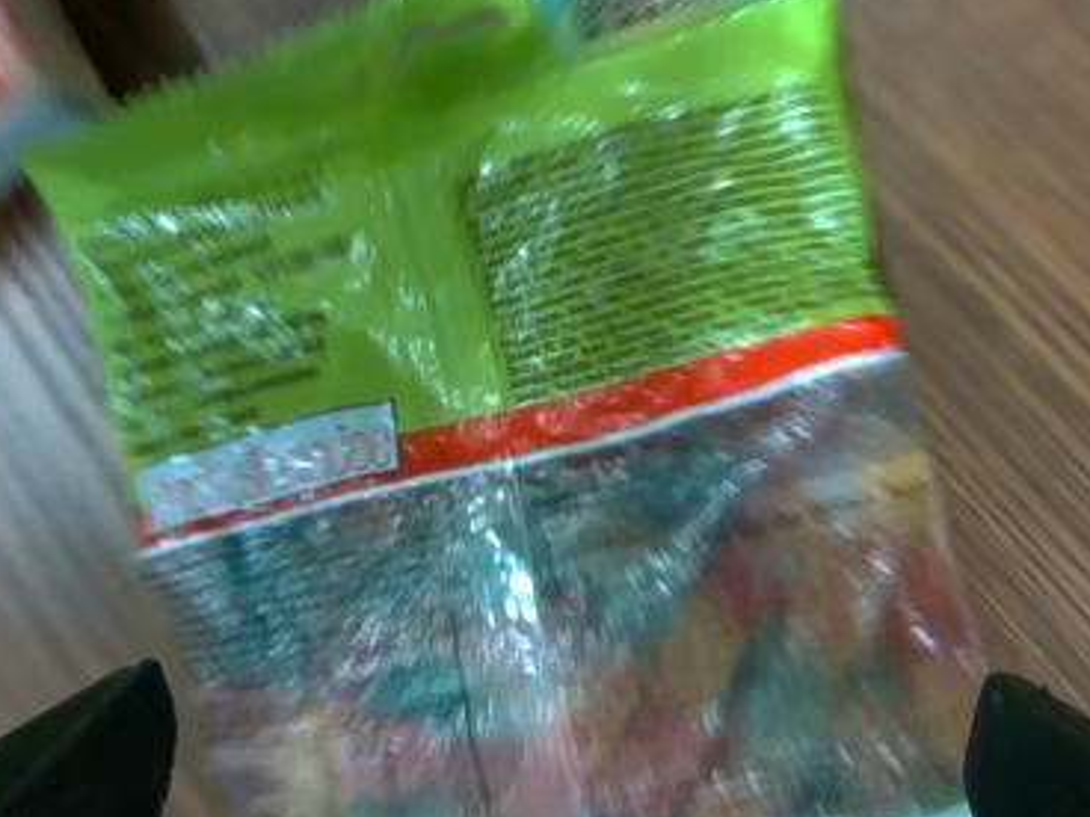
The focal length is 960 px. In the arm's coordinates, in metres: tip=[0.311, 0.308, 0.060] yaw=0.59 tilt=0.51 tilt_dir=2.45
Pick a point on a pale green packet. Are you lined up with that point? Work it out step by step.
Pale green packet: at (496, 327)
Going straight down, the gripper lands at: (628, 608)
Offset right in the picture ~ -0.021 m
Offset up in the picture ~ 0.046 m
Picture right, in the arm's axes = (cos(yaw), sin(yaw)) = (cos(0.59), sin(0.59)) = (0.831, 0.556)
Picture up, in the arm's axes = (-sin(yaw), cos(yaw)) = (-0.556, 0.831)
Move = offset right * picture right + offset up * picture up = -0.021 * (0.831, 0.556) + 0.046 * (-0.556, 0.831) = (-0.043, 0.027) m
Target = tip + move = (0.311, 0.308) + (-0.043, 0.027) = (0.268, 0.335) m
Distance to move = sqrt((-0.043)**2 + 0.027**2) = 0.051 m
Lined up (within 0.02 m)? 0.051 >= 0.02, so no
